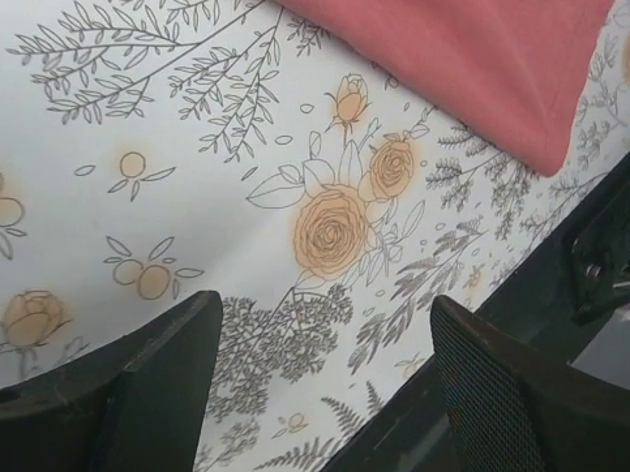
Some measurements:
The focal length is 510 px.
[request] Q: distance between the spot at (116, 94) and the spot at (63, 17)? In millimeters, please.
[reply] 25 mm
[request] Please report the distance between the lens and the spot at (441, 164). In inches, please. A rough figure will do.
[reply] 10 in
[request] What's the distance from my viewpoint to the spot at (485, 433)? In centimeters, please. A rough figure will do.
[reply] 10 cm
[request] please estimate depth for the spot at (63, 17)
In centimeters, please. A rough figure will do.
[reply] 14 cm
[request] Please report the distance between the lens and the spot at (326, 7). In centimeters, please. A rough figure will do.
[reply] 19 cm
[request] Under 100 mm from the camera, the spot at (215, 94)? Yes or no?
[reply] no
